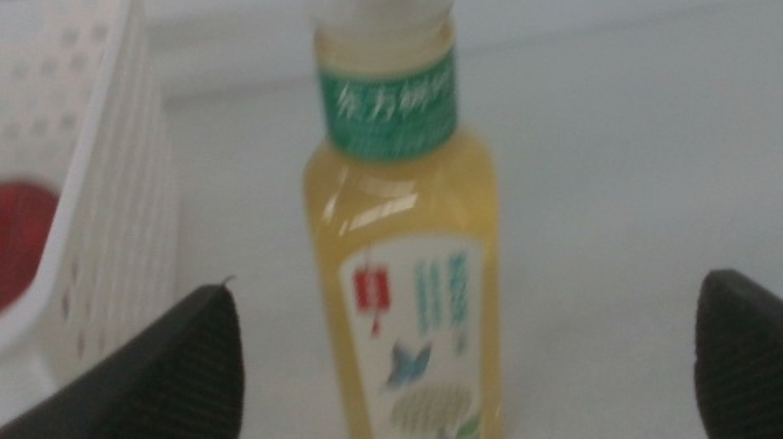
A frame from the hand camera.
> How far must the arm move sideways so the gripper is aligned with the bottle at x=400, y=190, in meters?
0.016 meters to the left.
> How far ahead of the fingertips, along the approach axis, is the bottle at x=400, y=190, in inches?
Estimated 3.9 inches.
